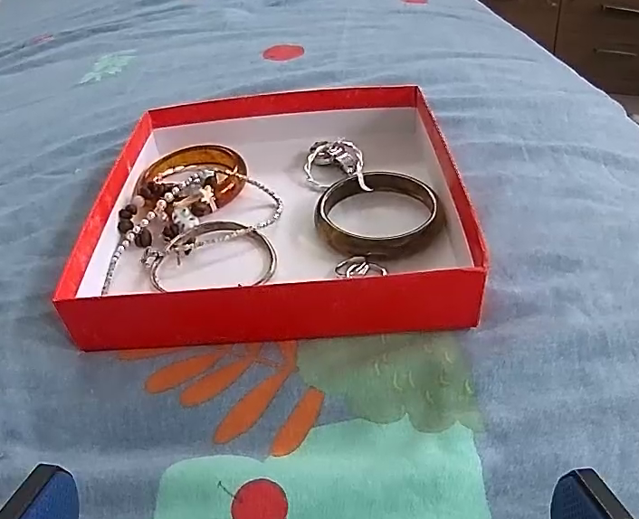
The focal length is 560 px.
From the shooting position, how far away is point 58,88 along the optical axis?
1.777 feet

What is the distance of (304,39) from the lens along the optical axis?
598 mm

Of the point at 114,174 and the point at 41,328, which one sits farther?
the point at 114,174

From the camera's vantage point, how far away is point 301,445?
21.9 cm

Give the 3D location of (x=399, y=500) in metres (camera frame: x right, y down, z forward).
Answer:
(0.030, 0.089, 0.193)

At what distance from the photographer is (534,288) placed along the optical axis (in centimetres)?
27.1

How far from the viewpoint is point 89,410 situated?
0.779 feet

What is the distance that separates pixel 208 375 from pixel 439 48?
456 millimetres

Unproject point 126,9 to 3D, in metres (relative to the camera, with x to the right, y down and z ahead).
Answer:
(-0.302, -0.402, 0.785)

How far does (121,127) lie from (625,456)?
431 mm

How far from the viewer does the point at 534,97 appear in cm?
45.8

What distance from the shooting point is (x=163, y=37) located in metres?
0.65

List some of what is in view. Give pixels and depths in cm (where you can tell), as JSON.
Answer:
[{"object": "amber bangle", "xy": [199, 157]}, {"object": "red box", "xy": [270, 316], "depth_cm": 24.8}, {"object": "silver bangle", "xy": [211, 257]}, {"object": "beaded bracelet", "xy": [167, 217]}, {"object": "dark brown bangle", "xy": [376, 217]}]

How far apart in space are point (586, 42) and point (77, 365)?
1811 millimetres

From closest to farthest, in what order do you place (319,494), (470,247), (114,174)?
1. (319,494)
2. (470,247)
3. (114,174)

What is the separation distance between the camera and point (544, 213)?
1.046 ft

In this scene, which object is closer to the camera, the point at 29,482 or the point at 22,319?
the point at 29,482

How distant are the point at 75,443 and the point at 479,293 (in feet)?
0.64
